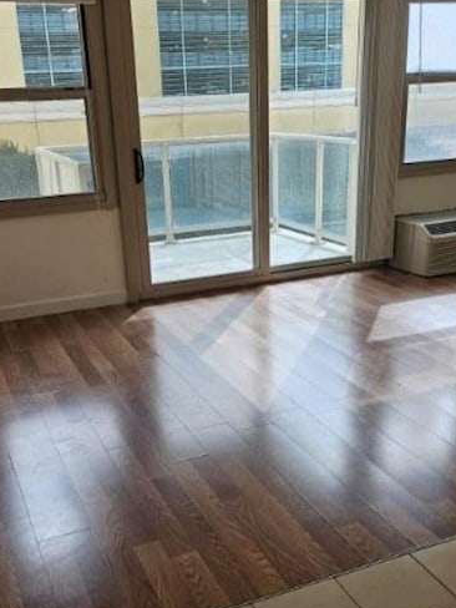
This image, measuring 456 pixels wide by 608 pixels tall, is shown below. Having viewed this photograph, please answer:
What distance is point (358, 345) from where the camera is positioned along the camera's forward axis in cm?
419

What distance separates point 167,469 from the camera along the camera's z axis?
2.90 meters

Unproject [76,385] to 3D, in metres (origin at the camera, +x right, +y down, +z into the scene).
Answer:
(-0.81, 0.44, 3.74)

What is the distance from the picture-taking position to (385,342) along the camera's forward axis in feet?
13.9

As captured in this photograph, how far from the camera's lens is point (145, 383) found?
374cm

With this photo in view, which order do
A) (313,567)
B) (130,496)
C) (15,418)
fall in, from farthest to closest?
(15,418) > (130,496) > (313,567)

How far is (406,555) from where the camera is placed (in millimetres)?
2310

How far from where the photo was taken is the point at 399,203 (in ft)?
19.3

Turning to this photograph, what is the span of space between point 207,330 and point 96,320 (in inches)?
31.6

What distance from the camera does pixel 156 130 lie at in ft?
16.5

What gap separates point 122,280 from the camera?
5093mm

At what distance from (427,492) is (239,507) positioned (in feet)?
2.41

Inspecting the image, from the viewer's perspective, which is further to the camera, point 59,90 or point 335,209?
point 335,209

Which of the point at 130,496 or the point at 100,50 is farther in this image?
the point at 100,50

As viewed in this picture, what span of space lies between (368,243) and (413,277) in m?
0.45

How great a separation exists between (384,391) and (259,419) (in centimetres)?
70

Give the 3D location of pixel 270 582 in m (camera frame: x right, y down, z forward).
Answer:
(0.14, 0.90, 2.21)

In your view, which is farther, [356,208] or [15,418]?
[356,208]

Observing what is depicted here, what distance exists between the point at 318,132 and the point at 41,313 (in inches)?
103

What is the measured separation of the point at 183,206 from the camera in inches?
208

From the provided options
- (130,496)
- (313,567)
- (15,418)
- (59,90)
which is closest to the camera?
(313,567)

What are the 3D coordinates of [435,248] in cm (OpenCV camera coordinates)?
(163, -43, 551)

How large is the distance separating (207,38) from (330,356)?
2.45 m
